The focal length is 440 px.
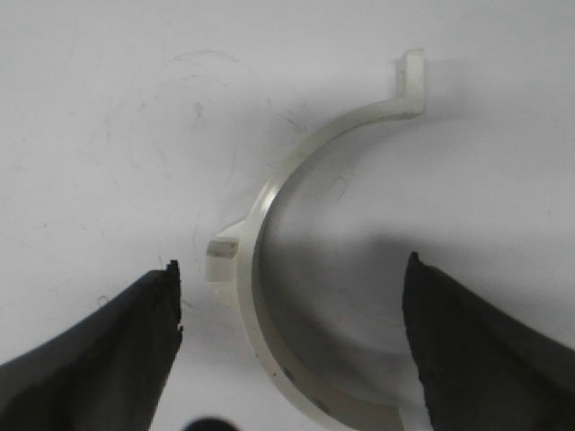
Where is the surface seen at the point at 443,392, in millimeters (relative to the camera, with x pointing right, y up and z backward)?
(33, -42, -95)

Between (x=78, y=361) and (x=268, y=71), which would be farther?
(x=268, y=71)

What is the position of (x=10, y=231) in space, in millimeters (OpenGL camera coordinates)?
(-109, -14, -175)

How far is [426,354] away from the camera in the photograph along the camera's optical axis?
0.105 m

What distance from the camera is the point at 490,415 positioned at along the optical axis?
7.7cm

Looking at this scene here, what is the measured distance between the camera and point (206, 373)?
0.174 metres

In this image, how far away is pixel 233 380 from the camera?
17.3 cm

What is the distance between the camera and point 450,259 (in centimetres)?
16.5

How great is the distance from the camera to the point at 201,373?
0.174 metres

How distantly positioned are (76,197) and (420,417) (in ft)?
0.515

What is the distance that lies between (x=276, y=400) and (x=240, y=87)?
12.1cm

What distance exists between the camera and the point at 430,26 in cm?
16.0

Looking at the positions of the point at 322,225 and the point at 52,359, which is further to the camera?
the point at 322,225

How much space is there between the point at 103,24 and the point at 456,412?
0.169 metres

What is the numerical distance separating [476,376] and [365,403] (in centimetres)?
9.8

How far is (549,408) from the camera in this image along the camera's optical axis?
2.47 inches

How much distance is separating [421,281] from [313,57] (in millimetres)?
92

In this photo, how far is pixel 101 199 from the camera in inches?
6.76

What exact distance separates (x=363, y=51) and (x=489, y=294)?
0.332 ft

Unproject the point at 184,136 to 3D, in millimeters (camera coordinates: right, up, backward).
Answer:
(-40, 22, -168)
